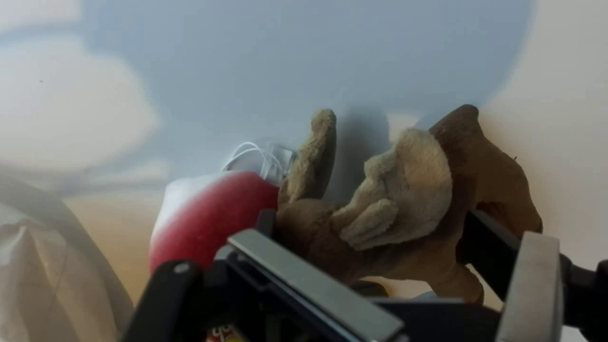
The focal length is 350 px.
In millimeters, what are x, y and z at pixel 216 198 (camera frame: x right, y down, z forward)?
(-45, 13, 174)

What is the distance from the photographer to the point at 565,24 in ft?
0.727

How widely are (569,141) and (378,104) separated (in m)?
0.148

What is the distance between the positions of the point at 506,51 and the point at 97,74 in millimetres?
244

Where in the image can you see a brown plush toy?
[394,214]

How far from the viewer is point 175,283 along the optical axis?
3.68 inches

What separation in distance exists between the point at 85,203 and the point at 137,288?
0.227 feet

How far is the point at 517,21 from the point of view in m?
0.216

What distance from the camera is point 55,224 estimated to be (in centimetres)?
21.6

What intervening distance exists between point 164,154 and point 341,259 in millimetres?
129

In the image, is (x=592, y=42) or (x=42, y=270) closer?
(x=42, y=270)

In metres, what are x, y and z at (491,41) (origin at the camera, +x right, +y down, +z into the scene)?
(0.116, -0.082, 0.217)

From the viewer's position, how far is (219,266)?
11.2 cm

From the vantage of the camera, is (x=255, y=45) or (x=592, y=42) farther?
(x=592, y=42)

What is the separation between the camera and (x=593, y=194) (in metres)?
0.272

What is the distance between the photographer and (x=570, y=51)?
22.7cm

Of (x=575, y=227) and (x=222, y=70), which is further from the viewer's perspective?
(x=575, y=227)

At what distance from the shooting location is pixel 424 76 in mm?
218
